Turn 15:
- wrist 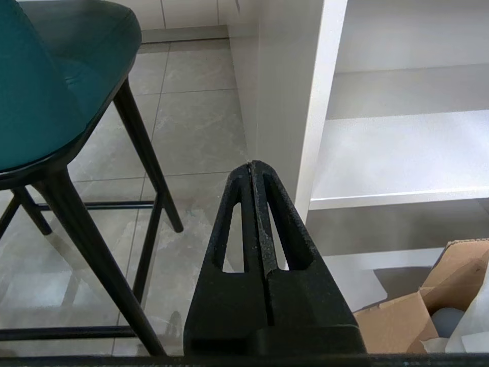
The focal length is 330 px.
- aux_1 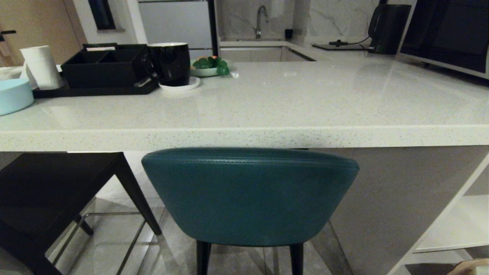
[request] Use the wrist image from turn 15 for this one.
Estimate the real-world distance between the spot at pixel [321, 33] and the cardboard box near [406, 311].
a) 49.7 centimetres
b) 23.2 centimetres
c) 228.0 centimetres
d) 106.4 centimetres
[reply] a
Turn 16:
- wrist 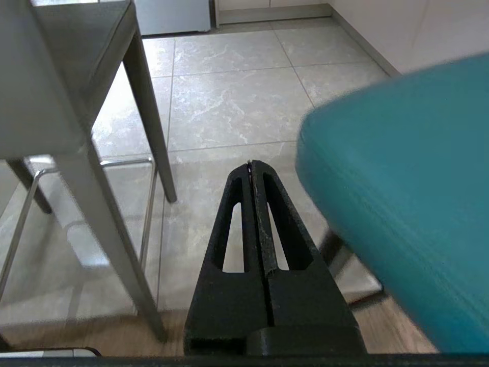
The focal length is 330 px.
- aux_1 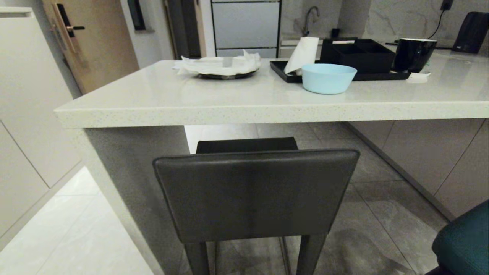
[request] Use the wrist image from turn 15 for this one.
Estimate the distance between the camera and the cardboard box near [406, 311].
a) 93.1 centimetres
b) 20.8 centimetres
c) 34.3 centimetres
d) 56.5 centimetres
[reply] d
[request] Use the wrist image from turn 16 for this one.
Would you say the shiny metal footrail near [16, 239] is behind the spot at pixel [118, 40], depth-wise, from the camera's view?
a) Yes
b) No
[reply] a
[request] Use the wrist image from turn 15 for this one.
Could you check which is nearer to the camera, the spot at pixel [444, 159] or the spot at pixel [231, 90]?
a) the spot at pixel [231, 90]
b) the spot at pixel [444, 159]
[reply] b
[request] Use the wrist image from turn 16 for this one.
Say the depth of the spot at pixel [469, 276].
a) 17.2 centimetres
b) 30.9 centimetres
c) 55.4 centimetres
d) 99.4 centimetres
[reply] a
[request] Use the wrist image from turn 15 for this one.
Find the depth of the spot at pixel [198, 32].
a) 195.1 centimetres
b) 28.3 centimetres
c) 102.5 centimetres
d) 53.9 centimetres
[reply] a
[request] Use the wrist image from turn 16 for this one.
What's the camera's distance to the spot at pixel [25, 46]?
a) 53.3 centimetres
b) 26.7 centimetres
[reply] b
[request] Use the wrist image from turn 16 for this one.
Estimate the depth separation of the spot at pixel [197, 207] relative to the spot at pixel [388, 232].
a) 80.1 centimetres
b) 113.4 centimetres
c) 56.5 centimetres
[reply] a
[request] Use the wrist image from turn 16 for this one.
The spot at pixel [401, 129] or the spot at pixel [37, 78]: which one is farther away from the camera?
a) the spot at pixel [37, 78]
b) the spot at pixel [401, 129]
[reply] a
